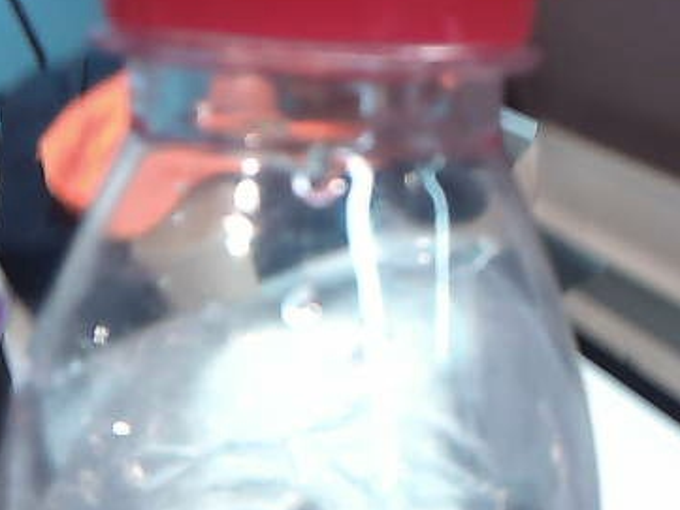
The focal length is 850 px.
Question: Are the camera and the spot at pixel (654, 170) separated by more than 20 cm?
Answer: yes

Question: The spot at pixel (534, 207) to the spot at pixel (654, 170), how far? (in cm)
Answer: 9 cm

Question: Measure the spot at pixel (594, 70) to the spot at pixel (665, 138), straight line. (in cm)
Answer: 7 cm

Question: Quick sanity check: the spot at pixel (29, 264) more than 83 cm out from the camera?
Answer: no

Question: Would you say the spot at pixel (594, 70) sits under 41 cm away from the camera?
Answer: no

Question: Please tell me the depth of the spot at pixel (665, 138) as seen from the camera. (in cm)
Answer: 52 cm

